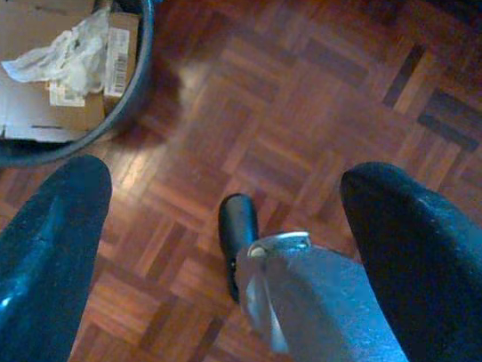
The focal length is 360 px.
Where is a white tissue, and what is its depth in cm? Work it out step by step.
Location: (72, 62)
Edges: (56, 38), (86, 94)
Size in pixels = √((86 - 56)² + (94 - 38)²) = 64 px
Real size ≈ 8.9 cm
Distance from the camera = focal length × real size / size in pixels = 360 × 8.9 / 64 = 50.1 cm
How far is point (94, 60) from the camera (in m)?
0.51
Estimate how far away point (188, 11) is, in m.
0.65
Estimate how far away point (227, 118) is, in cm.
65.5
